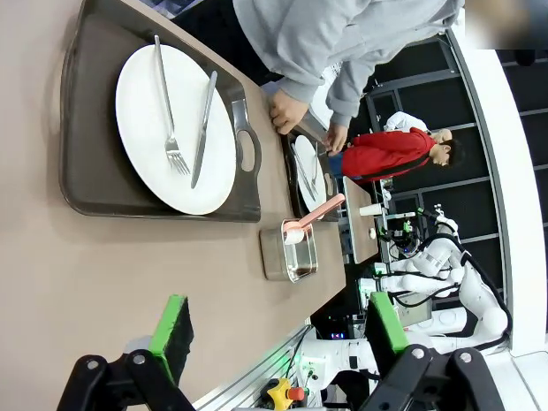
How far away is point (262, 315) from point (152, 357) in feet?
1.664

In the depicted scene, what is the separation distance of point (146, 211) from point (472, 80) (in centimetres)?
509.0

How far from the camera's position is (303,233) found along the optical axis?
2.411ft

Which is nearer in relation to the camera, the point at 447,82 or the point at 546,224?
the point at 546,224

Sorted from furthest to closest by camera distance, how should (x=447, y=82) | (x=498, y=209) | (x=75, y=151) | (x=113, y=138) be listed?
(x=447, y=82), (x=498, y=209), (x=113, y=138), (x=75, y=151)

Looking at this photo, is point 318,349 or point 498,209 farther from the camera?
point 498,209

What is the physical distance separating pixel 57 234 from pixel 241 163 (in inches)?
15.64

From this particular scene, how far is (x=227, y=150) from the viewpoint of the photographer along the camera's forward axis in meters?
0.532

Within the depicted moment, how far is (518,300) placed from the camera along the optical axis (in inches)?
137.72

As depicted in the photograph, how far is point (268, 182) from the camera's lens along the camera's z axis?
2.349 feet

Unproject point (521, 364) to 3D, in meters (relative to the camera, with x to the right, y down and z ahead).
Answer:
(3.337, 2.122, 3.001)

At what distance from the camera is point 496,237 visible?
4.057m

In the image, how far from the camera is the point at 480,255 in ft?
13.699

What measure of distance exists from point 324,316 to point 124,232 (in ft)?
6.700

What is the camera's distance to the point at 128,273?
331 millimetres

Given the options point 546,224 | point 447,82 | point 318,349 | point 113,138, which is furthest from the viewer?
point 447,82

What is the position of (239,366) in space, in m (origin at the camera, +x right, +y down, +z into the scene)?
(-0.056, 0.264, 0.481)

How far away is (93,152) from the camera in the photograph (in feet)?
1.010

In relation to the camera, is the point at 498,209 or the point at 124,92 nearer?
the point at 124,92

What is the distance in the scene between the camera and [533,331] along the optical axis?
10.783ft

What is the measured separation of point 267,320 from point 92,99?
0.484 meters

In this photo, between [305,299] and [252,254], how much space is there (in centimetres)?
26.7

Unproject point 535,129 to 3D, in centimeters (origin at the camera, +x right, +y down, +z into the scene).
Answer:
(379.5, -113.2, 346.8)
